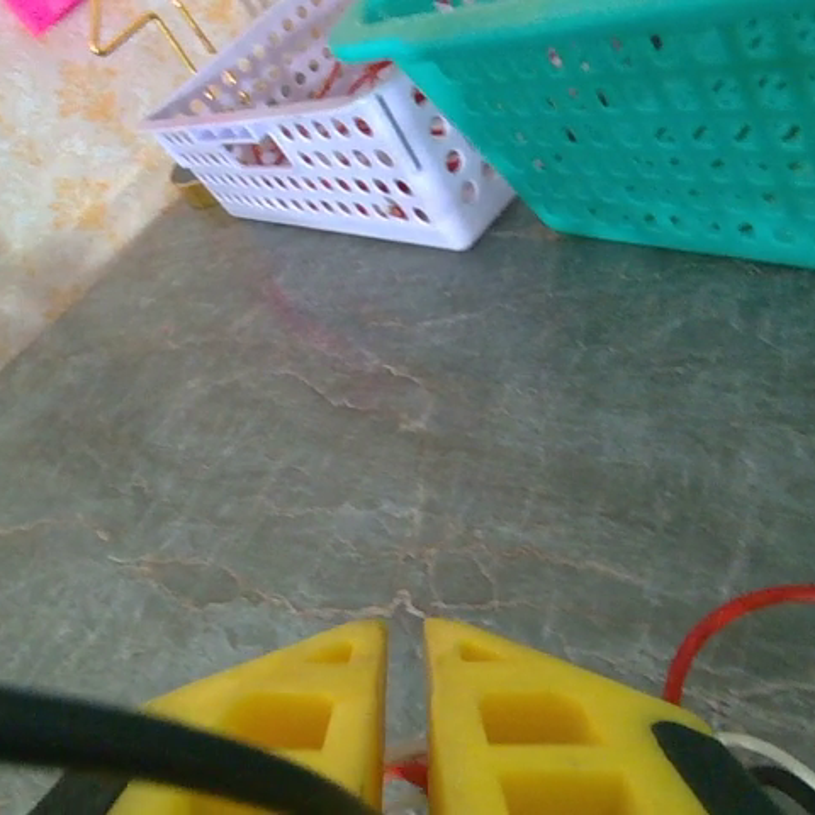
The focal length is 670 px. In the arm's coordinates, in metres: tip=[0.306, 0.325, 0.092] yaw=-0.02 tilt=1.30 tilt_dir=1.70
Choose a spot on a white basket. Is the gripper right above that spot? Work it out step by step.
White basket: pixel (370, 162)
Going straight down, the gripper lands at: (578, 794)
Error right in the picture ≈ -0.025 m
Error up in the picture ≈ 0.218 m
Picture right, in the arm's axes = (cos(yaw), sin(yaw)) = (cos(-0.02), sin(-0.02)) = (1.000, -0.020)
Picture up, in the arm's axes = (-sin(yaw), cos(yaw)) = (0.020, 1.000)
Move = error right · picture right + error up · picture up = -0.025 · (1.000, -0.020) + 0.218 · (0.020, 1.000) = (-0.021, 0.218) m
Target = tip + move = (0.306, 0.325) + (-0.021, 0.218) = (0.285, 0.543) m
Distance to move = √((-0.021)² + 0.218²) = 0.219 m
Lined up (within 0.02 m)? 0.219 ≥ 0.02, so no
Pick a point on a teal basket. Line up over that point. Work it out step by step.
Teal basket: pixel (744, 128)
Going straight down, the gripper lands at: (578, 794)
Error right in the picture ≈ 0.083 m
Error up in the picture ≈ 0.109 m
Picture right, in the arm's axes = (cos(yaw), sin(yaw)) = (cos(-0.02), sin(-0.02)) = (1.000, -0.020)
Picture up, in the arm's axes = (-sin(yaw), cos(yaw)) = (0.020, 1.000)
Move = error right · picture right + error up · picture up = 0.083 · (1.000, -0.020) + 0.109 · (0.020, 1.000) = (0.085, 0.107) m
Target = tip + move = (0.306, 0.325) + (0.085, 0.107) = (0.391, 0.432) m
Distance to move = √(0.085² + 0.107²) = 0.137 m
Already lined up (within 0.02 m)? 0.137 ≥ 0.02, so no
